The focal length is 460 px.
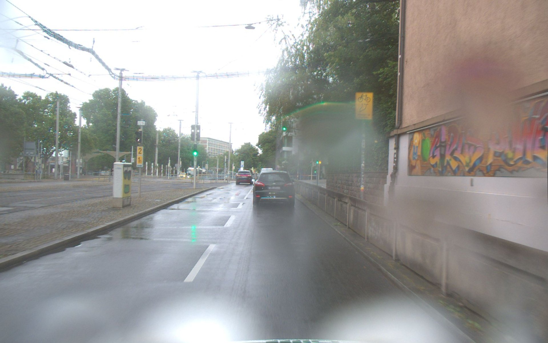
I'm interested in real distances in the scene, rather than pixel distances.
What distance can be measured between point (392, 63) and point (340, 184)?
11.9 m

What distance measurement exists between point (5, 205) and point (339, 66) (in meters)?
15.1

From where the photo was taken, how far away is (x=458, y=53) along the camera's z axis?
10568 millimetres

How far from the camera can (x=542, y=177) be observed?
7.06m

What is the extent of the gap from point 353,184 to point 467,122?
44.7 ft

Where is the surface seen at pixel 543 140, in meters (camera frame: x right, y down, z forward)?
(4.04, -0.41, 7.03)

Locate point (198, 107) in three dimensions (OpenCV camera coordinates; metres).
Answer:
(-8.65, -6.31, 49.63)

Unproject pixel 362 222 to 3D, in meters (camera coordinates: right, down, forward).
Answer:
(1.90, 1.16, 10.46)

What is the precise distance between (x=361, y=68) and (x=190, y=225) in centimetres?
1209

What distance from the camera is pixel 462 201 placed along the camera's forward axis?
32.1ft

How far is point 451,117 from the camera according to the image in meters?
10.5

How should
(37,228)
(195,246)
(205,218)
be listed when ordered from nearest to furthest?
(195,246), (37,228), (205,218)

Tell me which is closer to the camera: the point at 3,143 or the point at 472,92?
the point at 472,92

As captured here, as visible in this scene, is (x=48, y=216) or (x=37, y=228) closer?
(x=37, y=228)

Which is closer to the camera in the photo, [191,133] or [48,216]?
[48,216]

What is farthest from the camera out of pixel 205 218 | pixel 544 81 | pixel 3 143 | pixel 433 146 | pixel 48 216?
pixel 3 143

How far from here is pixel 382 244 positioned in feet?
28.2

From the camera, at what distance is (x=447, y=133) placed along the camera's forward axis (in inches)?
426

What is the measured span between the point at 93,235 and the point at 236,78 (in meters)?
17.1

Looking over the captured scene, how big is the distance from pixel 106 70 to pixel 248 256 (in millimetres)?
18513

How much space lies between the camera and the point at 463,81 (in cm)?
1027

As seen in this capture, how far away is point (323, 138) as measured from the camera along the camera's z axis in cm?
3156

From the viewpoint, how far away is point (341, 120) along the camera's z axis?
22225 millimetres
